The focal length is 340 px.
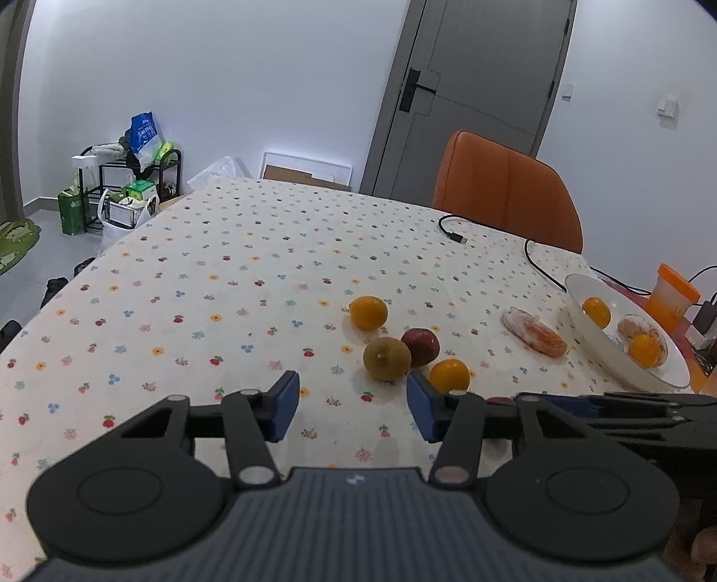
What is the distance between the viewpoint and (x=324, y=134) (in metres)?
1.52

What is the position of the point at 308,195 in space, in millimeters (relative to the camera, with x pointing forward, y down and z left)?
(454, -147, 68)

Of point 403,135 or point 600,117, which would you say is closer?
point 600,117

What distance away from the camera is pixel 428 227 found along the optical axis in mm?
458

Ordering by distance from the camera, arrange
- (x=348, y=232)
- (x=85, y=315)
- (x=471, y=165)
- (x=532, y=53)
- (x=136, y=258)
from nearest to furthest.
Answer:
(x=85, y=315)
(x=136, y=258)
(x=348, y=232)
(x=471, y=165)
(x=532, y=53)

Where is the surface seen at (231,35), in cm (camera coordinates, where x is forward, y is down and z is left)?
(118.0, -131.5, 62.2)

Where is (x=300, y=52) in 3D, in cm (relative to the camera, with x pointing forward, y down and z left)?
(127.1, -119.5, 26.9)

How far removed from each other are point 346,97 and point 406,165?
1.531 feet

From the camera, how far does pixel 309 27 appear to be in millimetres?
1197

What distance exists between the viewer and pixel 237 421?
8.2cm

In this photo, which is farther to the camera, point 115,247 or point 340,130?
point 340,130

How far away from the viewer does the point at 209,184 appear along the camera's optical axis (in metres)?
0.41

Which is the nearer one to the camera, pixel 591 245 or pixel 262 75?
pixel 591 245

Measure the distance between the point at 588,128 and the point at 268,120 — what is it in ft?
5.08

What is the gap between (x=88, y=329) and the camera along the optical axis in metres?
0.16

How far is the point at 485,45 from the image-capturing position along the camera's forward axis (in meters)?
1.23

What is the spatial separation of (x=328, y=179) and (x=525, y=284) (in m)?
1.41

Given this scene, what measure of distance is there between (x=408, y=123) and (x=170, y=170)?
126.8 cm

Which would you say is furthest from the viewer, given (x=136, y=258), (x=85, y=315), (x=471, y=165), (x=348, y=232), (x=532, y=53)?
(x=532, y=53)

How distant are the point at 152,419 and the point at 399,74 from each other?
5.599ft

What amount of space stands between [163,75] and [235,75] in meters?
0.43

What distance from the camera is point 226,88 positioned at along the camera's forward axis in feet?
4.41

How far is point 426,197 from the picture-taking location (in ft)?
5.55
